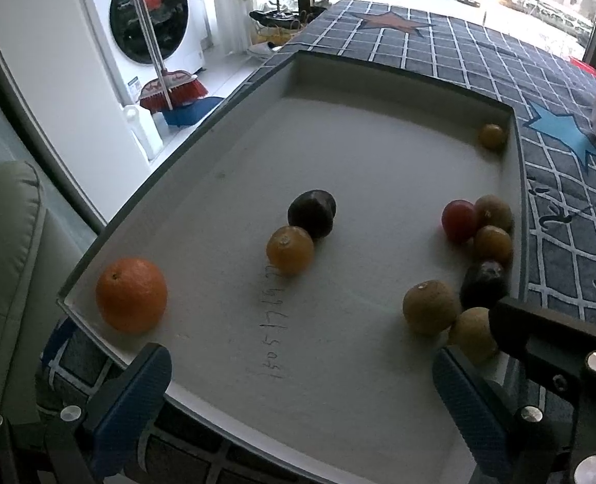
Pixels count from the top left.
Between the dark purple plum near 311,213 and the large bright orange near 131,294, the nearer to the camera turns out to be the large bright orange.
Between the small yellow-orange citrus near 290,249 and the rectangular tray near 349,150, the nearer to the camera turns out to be the small yellow-orange citrus.
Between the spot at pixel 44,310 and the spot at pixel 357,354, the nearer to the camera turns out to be the spot at pixel 357,354.
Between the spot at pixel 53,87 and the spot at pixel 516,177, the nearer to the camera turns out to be the spot at pixel 516,177.
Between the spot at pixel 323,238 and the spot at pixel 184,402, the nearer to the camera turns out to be the spot at pixel 184,402.
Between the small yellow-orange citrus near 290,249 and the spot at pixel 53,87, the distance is 0.805 m.
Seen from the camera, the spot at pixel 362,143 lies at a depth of 0.227 m.
